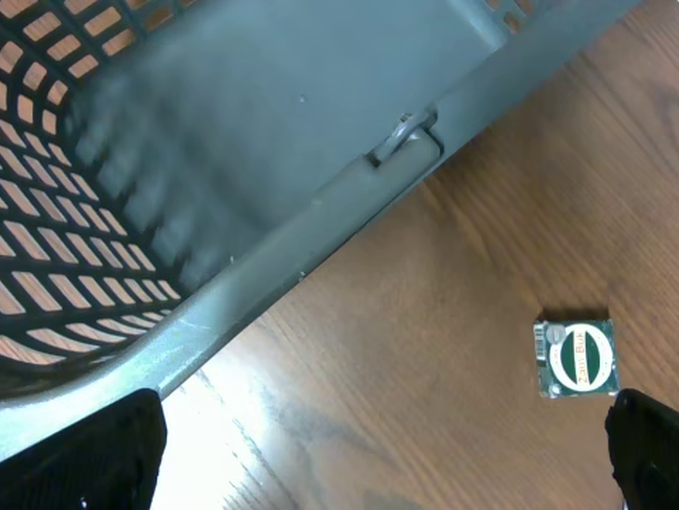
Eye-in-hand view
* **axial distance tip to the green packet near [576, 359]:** 0.237 metres
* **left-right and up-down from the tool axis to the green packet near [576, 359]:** right by 0.163 metres / down by 0.175 metres
